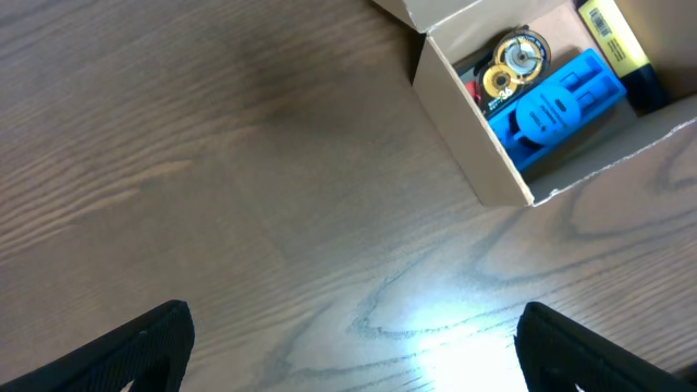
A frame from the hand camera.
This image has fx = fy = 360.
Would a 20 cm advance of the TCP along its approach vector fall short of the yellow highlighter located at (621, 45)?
Yes.
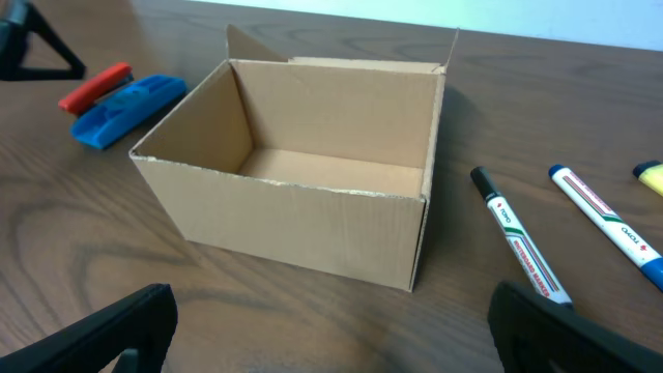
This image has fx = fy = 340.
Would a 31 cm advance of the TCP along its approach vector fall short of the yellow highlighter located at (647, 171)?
No.
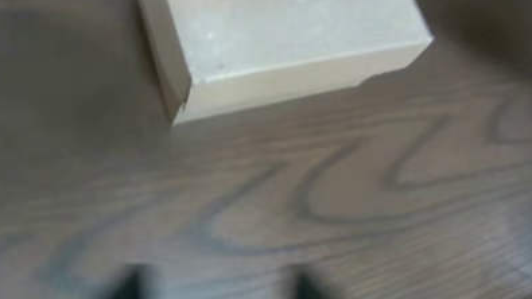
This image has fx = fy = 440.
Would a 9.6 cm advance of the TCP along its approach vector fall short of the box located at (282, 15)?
Yes.
